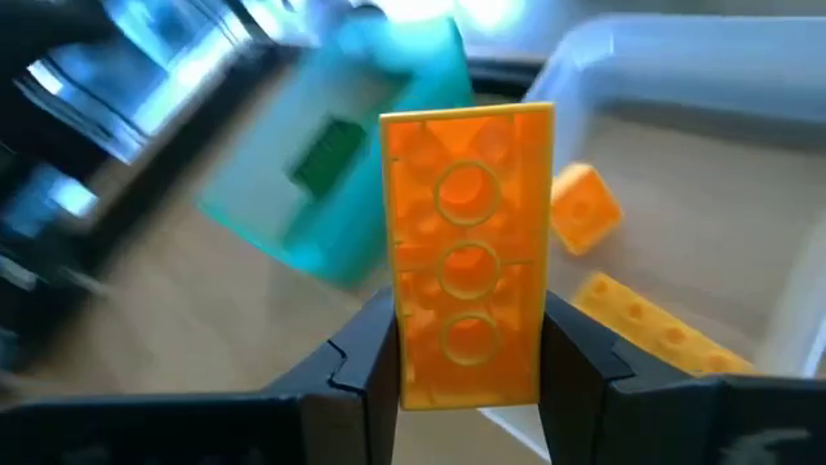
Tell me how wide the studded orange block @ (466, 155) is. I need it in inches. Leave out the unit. 1.2
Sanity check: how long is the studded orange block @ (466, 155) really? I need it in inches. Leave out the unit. 2.3
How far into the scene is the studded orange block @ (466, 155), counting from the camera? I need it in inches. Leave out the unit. 3.0
